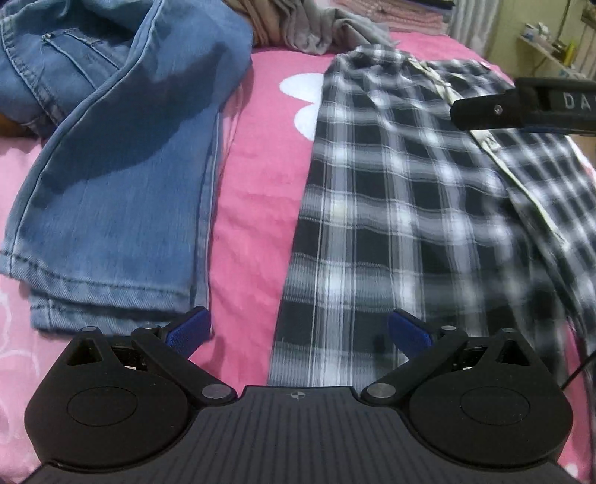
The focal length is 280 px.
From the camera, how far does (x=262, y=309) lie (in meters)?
0.189

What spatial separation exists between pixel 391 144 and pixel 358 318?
0.178m

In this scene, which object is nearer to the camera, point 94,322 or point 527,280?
point 94,322

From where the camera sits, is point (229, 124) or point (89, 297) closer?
point (89, 297)

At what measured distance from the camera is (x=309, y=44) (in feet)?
1.260

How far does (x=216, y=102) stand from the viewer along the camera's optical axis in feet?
0.793

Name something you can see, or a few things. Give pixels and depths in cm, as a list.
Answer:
- shorts [391,223]: 21.5 cm
- faded blue denim jeans [112,179]: 14.9 cm

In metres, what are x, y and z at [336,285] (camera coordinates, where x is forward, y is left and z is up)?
(0.190, -0.025, -0.026)

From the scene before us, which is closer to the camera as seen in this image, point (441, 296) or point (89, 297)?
point (89, 297)

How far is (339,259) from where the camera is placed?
199 millimetres

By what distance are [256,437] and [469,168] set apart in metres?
0.304

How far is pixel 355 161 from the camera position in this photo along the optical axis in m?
0.245

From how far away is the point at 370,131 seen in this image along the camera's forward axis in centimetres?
26.1

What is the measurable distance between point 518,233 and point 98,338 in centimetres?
32.2

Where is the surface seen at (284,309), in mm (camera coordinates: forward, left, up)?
(181, 10, -41)

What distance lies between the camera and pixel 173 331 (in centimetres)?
9.9

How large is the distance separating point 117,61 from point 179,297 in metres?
0.189

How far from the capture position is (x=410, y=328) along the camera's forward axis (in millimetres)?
112
